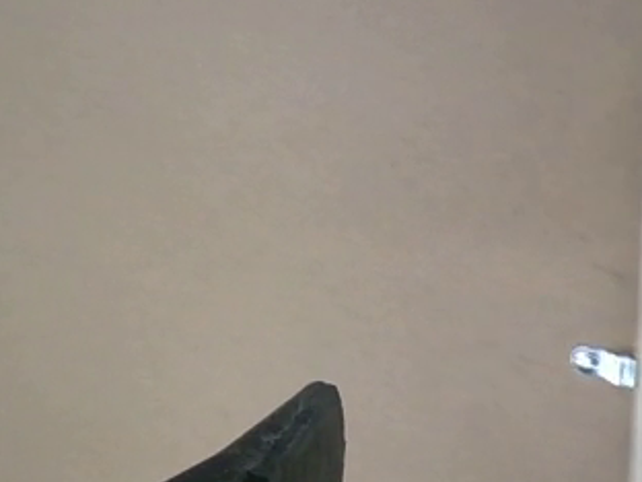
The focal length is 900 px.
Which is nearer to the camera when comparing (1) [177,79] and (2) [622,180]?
(2) [622,180]

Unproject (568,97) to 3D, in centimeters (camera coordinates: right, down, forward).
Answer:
(6.0, -3.5, 21.2)

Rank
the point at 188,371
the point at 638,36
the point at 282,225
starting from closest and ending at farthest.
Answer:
the point at 638,36, the point at 282,225, the point at 188,371

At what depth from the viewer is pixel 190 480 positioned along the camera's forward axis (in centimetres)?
10.4

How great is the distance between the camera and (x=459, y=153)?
0.228 metres

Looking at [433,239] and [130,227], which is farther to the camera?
[130,227]

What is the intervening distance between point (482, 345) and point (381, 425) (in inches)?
1.55

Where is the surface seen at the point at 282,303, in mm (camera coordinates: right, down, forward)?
(-10, 18, 258)

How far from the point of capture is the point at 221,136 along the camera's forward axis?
263 mm

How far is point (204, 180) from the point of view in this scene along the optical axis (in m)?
0.267

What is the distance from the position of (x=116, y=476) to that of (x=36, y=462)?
0.032 metres

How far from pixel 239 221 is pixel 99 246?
5.2cm

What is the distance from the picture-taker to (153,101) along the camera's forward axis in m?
0.273

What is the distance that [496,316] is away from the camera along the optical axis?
0.747 feet

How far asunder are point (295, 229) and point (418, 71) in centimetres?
5.6

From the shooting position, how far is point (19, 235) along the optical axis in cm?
30.4

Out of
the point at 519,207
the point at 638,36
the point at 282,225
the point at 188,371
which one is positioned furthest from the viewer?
the point at 188,371

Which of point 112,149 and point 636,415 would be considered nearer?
point 636,415

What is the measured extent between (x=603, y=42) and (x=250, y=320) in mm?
125

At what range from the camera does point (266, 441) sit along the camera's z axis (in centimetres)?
11.5

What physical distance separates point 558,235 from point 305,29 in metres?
0.087

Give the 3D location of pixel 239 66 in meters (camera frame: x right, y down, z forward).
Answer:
(-0.021, -0.047, 0.257)

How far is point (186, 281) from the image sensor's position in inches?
10.79
